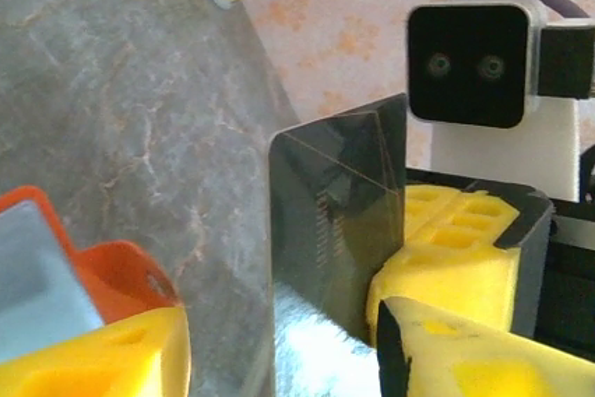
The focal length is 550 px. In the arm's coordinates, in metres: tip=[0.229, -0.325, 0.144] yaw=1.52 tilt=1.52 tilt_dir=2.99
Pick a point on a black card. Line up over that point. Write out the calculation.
Black card: at (331, 195)
Where the gripper would land: (289, 329)
Error right in the image ≈ -0.011 m (measured in the arm's xy plane; from this camera angle, the point appears right of the landing spot)
Error up in the image ≈ 0.017 m
Image right, in the arm's axes = (cos(yaw), sin(yaw)) = (cos(1.52), sin(1.52)) = (0.051, 0.999)
Image up, in the arm's axes = (-sin(yaw), cos(yaw)) = (-0.999, 0.051)
Move = error right × image right + error up × image up = -0.011 × (0.051, 0.999) + 0.017 × (-0.999, 0.051) = (-0.018, -0.010) m
Goal = tip + move = (0.229, -0.325) + (-0.018, -0.010) = (0.211, -0.335) m
Length of the move = √((-0.018)² + (-0.010)²) = 0.021 m
Lined up before the move (within 0.02 m)? 0.021 ≥ 0.02, so no
